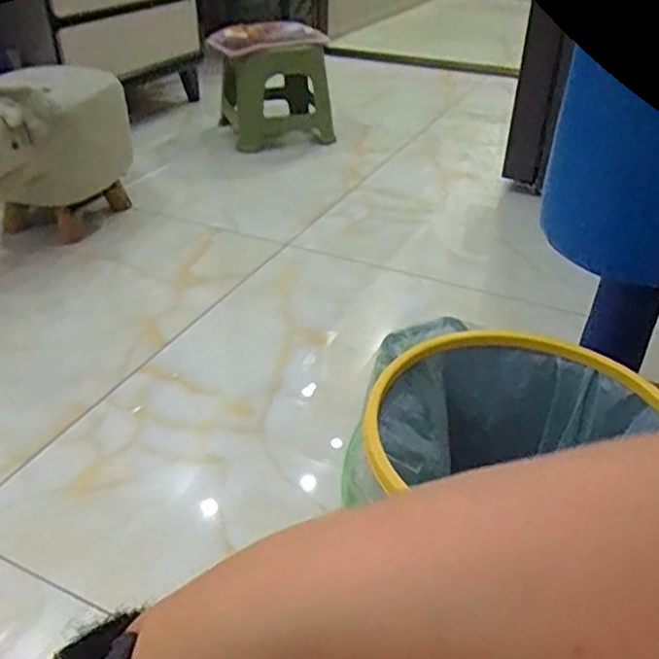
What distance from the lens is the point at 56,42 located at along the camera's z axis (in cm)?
155.6

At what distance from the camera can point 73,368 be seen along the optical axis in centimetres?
106.3

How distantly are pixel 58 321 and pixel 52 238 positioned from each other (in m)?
0.384

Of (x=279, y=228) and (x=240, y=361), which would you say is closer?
(x=240, y=361)

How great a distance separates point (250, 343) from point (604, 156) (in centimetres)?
72.5

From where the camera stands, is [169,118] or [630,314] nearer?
[630,314]

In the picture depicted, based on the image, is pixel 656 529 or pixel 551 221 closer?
pixel 656 529

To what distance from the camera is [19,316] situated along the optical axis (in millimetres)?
1101

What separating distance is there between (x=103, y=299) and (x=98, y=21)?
94.9cm

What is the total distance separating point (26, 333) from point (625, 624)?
43.25 inches

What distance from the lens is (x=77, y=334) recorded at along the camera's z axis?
1.084 meters

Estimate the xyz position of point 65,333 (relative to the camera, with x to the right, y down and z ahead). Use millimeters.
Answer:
(-424, 7, 1079)

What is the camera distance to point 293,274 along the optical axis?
1.316 metres

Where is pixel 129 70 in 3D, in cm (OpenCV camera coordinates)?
(-57.0, -73.9, 191.5)

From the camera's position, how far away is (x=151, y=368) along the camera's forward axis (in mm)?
1044

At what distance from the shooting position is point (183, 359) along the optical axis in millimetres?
1111

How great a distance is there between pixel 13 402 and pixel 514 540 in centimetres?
103.3

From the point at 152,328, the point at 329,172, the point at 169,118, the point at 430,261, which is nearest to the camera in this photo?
the point at 152,328

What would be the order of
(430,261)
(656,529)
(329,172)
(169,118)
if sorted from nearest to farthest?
(656,529), (430,261), (329,172), (169,118)

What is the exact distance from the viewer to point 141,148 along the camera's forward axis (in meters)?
1.878

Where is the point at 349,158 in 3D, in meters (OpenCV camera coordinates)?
(0.052, -0.447, 1.757)

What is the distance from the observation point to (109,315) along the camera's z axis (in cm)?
113.5

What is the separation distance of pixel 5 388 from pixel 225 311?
14.80 inches
